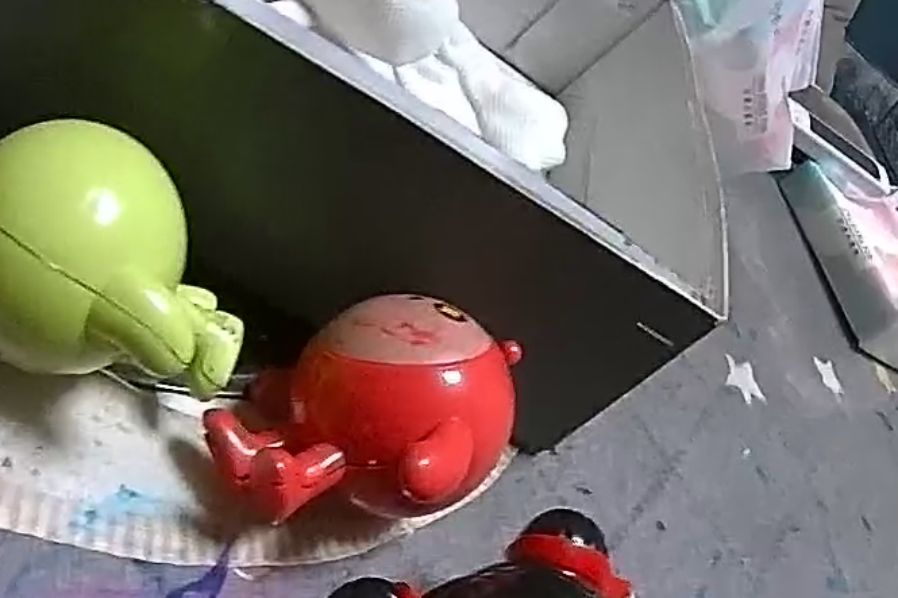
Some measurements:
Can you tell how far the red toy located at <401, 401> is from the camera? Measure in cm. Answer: 19.9 centimetres
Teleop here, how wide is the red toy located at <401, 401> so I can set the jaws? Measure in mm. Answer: 62 millimetres
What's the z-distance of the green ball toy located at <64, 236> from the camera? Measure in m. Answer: 0.159 metres
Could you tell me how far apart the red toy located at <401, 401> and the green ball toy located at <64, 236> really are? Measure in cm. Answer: 7.4 centimetres
